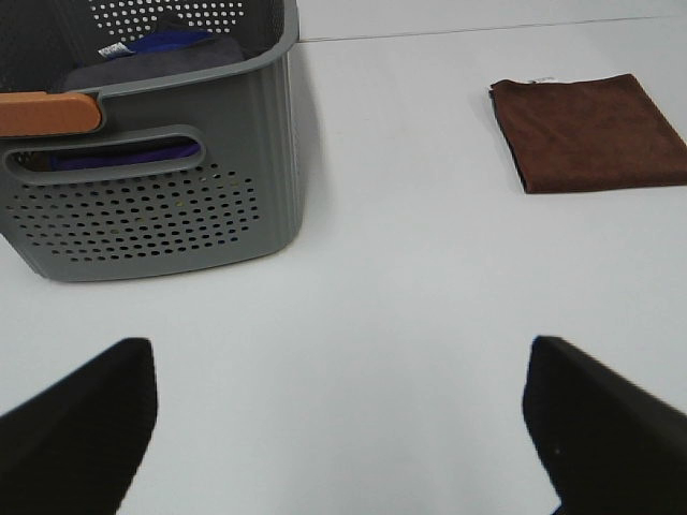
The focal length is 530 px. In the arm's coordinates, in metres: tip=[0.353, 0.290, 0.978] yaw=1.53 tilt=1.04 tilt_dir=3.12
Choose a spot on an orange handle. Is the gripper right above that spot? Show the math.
Orange handle: at (48, 113)
Spot straight below the gripper: below the image
Offset right in the image ≈ -0.156 m
Offset up in the image ≈ 0.178 m
Image right, in the arm's axes = (cos(yaw), sin(yaw)) = (cos(1.53), sin(1.53)) = (0.041, 0.999)
Image up, in the arm's axes = (-sin(yaw), cos(yaw)) = (-0.999, 0.041)
Move = offset right × image right + offset up × image up = -0.156 × (0.041, 0.999) + 0.178 × (-0.999, 0.041) = (-0.184, -0.149) m
Target = tip + move = (0.353, 0.290) + (-0.184, -0.149) = (0.169, 0.141) m
Length of the move = √((-0.184)² + (-0.149)²) = 0.237 m
Lined up (within 0.02 m)? 0.237 ≥ 0.02, so no
